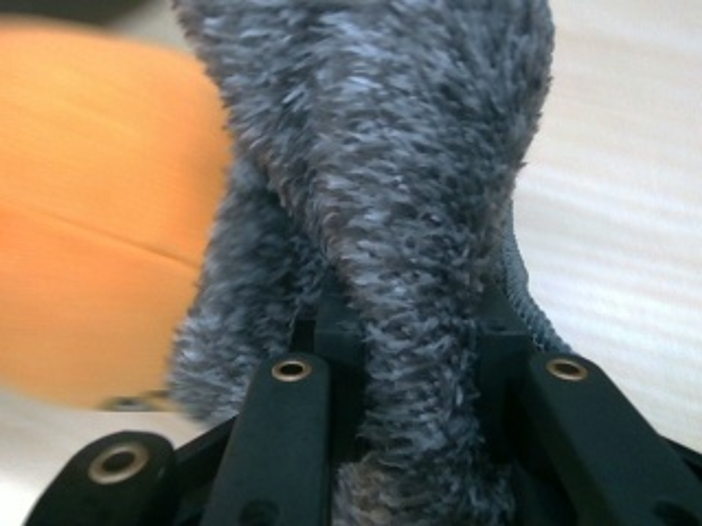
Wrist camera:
[request] Who's farther from the camera here, the surface at (69,218) or the surface at (349,202)?
[reply] The surface at (69,218)
[request] Tell me how far into the scene the surface at (88,191) sits, measured from the camera. Give it in cm.
[reply] 11.2cm
[request] Depth check: which is nearer the camera, the surface at (306,196) or the surface at (16,430)?
[reply] The surface at (306,196)
[request] Find the depth of the surface at (516,23). Give it in cm.
[reply] 7.1cm
[request] What's the camera's distance to the surface at (450,402), in cm?
[reply] 7.6cm
